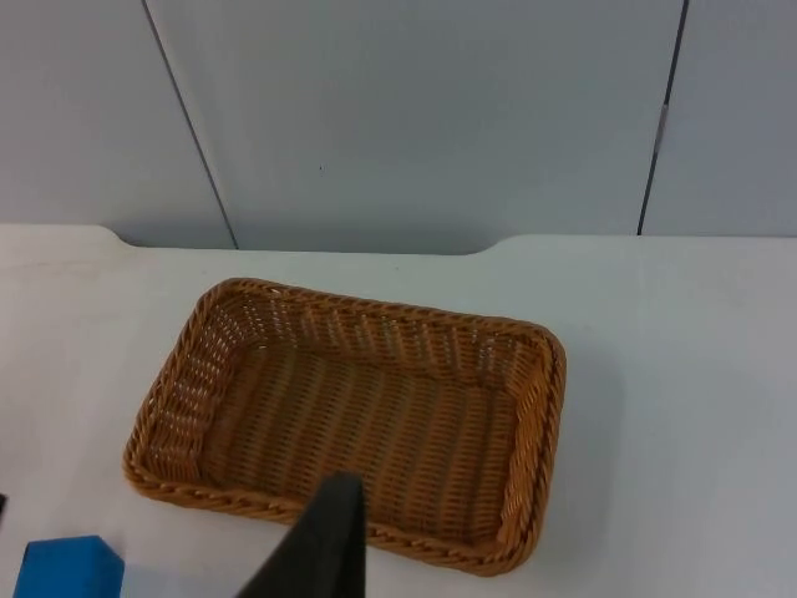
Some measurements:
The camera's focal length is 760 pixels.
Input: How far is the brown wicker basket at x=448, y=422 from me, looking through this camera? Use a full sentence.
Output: The brown wicker basket at x=448, y=422 appears at a camera distance of 58.9 centimetres.
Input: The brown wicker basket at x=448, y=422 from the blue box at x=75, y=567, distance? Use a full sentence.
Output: The vector from the brown wicker basket at x=448, y=422 to the blue box at x=75, y=567 has a length of 27.8 centimetres.
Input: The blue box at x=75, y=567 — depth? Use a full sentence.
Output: The depth of the blue box at x=75, y=567 is 50.3 centimetres.
